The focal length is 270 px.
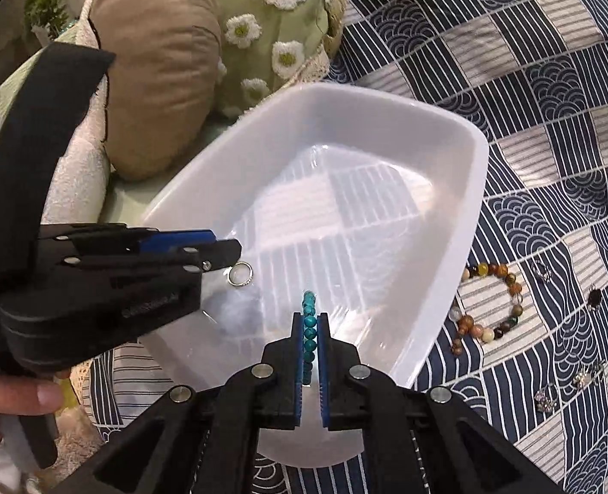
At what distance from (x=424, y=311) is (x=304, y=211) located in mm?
152

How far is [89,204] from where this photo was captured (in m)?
0.243

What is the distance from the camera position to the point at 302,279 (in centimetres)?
20.5

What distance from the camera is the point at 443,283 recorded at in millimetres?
116

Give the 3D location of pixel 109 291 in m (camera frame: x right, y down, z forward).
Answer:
(-0.059, 0.013, 0.063)

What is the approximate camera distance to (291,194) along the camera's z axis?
0.252 metres

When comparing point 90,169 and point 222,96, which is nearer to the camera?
point 90,169

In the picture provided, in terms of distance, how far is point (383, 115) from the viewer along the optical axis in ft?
0.742

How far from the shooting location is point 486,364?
143 mm

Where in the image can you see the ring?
(240, 274)

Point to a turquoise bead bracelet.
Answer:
(309, 305)

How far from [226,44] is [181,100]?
4.36 inches

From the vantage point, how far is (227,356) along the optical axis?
0.181 metres

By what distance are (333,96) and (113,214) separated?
0.324 m

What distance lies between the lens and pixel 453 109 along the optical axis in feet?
0.828

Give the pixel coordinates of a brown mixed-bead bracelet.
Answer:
(487, 301)

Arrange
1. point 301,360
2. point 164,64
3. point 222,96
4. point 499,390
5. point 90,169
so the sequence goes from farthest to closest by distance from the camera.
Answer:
1. point 222,96
2. point 90,169
3. point 164,64
4. point 499,390
5. point 301,360

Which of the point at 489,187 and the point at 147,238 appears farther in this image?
the point at 489,187

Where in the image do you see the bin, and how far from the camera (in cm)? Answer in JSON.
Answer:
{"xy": [459, 224], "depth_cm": 13.1}

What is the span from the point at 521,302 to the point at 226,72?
39.3cm

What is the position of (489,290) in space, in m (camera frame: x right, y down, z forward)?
(0.147, 0.034, 0.170)

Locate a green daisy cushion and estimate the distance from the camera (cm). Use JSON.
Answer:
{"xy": [266, 30], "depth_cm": 21.3}
